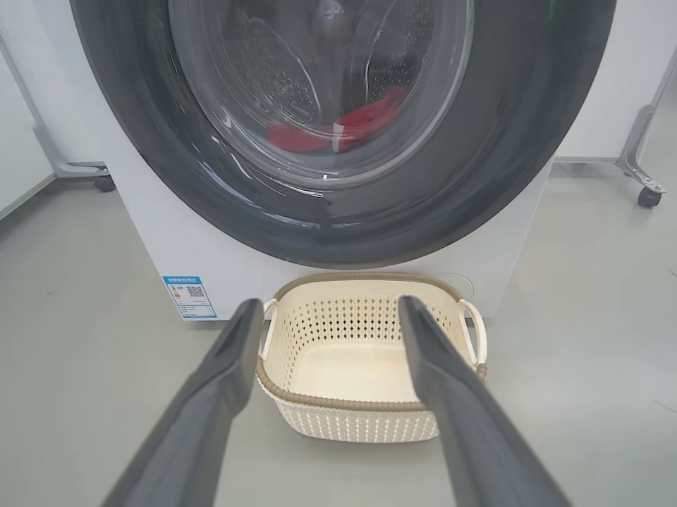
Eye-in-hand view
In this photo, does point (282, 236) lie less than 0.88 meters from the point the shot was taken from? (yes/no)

yes

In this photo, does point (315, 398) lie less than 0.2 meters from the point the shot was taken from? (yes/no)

no

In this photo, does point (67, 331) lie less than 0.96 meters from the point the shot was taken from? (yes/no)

yes

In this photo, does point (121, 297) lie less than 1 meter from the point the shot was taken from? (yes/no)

yes

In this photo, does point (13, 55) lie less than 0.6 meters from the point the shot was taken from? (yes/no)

no

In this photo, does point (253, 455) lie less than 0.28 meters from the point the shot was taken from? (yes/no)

no

